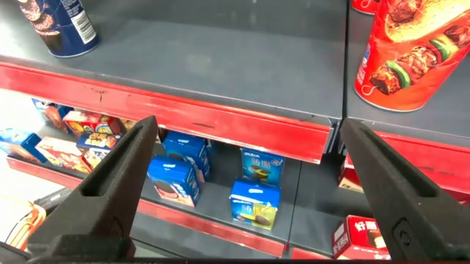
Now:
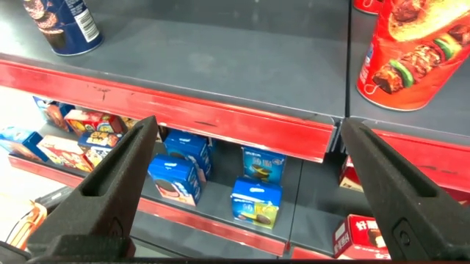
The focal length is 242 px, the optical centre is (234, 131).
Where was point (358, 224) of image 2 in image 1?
[356, 224]
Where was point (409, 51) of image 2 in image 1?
[406, 52]
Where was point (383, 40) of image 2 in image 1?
[380, 41]
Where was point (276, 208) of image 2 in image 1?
[275, 209]
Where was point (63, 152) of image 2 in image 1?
[62, 154]
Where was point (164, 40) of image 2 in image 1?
[162, 41]
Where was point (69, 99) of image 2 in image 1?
[66, 101]
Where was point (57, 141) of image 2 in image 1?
[56, 142]
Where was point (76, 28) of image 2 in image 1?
[73, 29]
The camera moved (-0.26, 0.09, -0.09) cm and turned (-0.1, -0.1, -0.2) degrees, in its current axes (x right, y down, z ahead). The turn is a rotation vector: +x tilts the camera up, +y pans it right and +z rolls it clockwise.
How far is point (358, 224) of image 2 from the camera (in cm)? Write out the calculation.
In image 1: (356, 224)
Lens distortion: small
With the camera's turn undone = (356, 224) rotated by (0.1, 0.1, 0.2) degrees = (356, 224)
Parallax in x = 356 - 358 = -2 px, too small to triangulate
Estimated depth: about 47.5 cm
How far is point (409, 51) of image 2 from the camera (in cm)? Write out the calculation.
In image 1: (406, 52)
Lens distortion: small
With the camera's turn undone = (406, 52) rotated by (0.1, 0.1, 0.2) degrees = (407, 52)
Parallax in x = 407 - 409 = -2 px, too small to triangulate
Estimated depth: about 19.1 cm
